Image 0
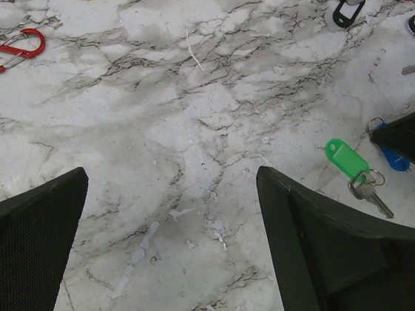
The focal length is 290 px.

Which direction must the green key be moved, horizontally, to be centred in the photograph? left
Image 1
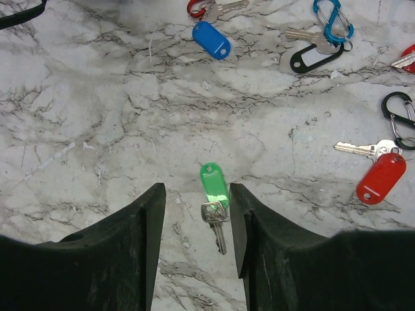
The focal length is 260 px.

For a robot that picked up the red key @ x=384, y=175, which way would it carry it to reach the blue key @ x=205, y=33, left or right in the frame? left
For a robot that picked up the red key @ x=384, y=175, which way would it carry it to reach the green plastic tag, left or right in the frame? left
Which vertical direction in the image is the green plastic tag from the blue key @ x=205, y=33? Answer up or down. down
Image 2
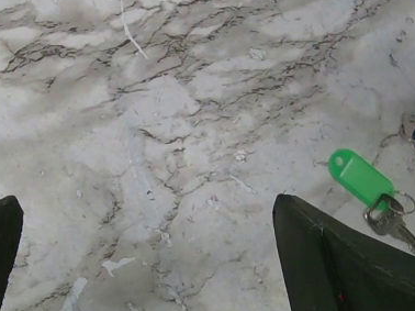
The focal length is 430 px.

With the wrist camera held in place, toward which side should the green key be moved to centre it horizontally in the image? left
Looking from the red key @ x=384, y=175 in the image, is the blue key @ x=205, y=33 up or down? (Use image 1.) up
